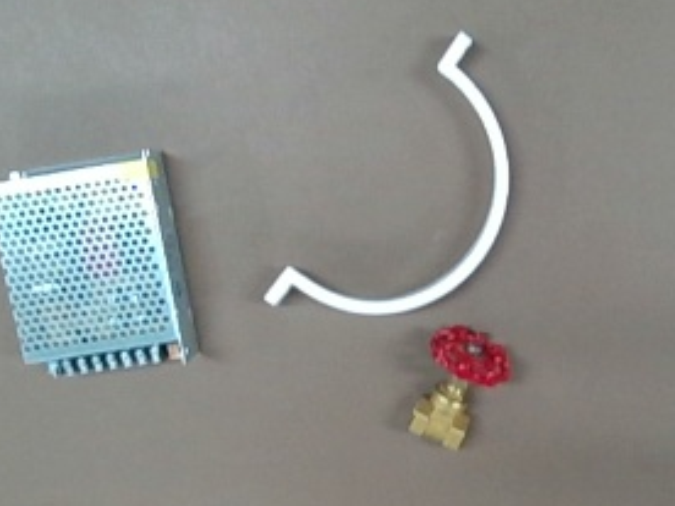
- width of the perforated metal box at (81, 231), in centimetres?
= 10.5
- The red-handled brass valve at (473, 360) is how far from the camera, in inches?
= 22.4
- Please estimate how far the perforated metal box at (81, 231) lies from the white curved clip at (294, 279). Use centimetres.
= 12.9
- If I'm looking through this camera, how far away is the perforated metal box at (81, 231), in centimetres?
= 56.1
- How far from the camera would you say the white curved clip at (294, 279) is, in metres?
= 0.575
